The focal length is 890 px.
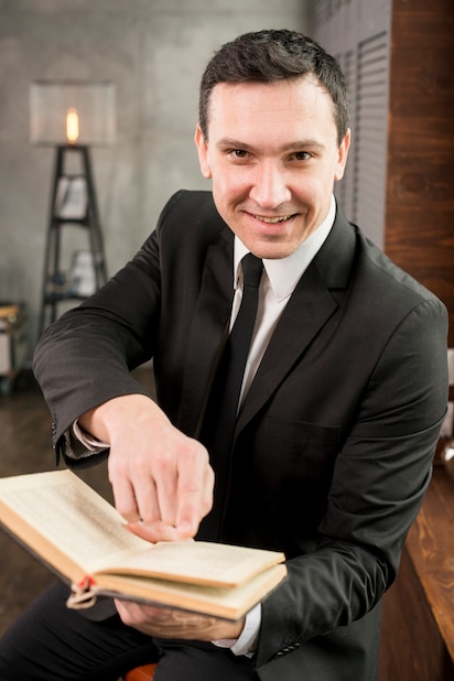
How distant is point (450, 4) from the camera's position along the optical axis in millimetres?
2252

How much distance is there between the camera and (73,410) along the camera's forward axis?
4.31 ft

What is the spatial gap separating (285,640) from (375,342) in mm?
454

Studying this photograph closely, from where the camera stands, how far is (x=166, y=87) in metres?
5.60

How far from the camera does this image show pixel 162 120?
563 cm

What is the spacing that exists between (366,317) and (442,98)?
3.79ft

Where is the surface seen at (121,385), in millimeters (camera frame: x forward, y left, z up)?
(1311, 155, -66)

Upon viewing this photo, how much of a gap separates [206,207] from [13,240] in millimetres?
4239

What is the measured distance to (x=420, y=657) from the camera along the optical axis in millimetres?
1804

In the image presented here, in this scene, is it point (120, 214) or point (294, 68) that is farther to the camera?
point (120, 214)

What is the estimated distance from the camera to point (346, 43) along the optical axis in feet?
10.9

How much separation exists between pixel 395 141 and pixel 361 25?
29.0 inches

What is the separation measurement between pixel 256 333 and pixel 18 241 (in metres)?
4.50

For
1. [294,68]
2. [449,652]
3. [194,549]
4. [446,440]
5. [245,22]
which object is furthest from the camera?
[245,22]

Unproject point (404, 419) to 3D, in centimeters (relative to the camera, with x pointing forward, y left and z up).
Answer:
(134, -27, -12)

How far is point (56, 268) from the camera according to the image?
5.43 m

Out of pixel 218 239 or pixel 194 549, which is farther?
pixel 218 239

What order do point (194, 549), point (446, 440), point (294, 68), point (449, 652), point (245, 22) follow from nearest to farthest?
point (194, 549), point (294, 68), point (449, 652), point (446, 440), point (245, 22)

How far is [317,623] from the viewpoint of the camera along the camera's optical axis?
1.24 m

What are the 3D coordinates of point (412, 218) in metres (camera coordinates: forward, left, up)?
(2.37, -0.49, 0.32)

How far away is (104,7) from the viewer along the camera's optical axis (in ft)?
18.0

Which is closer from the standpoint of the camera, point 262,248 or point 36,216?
point 262,248

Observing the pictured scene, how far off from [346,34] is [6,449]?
2421 millimetres
